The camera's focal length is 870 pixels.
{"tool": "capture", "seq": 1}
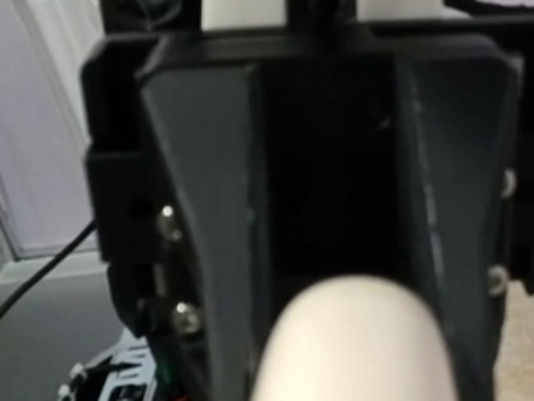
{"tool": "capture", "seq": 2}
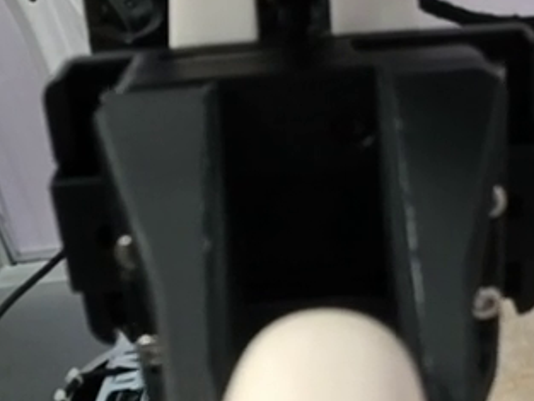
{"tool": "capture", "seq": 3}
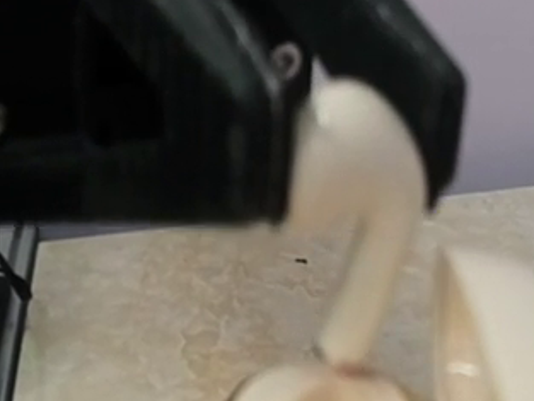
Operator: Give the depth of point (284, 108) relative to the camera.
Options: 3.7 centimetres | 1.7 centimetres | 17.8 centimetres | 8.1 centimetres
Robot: 8.1 centimetres
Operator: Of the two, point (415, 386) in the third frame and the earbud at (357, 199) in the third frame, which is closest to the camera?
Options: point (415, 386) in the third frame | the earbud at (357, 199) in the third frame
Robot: the earbud at (357, 199) in the third frame
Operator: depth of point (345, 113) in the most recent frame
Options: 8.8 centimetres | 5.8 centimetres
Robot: 8.8 centimetres
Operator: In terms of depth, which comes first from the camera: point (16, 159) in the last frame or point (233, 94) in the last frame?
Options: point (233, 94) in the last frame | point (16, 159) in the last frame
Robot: point (233, 94) in the last frame
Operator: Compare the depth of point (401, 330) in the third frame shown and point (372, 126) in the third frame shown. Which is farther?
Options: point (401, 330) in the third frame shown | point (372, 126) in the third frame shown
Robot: point (401, 330) in the third frame shown
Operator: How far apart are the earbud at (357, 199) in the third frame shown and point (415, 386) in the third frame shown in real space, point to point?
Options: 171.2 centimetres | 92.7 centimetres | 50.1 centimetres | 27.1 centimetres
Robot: 50.1 centimetres
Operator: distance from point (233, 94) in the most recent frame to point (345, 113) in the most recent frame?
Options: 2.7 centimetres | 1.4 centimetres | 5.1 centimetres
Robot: 1.4 centimetres
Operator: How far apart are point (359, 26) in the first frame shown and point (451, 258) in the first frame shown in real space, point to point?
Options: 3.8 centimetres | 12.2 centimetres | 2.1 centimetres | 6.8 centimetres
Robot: 6.8 centimetres
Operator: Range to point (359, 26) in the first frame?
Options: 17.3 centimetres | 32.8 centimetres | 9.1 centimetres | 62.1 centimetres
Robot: 17.3 centimetres
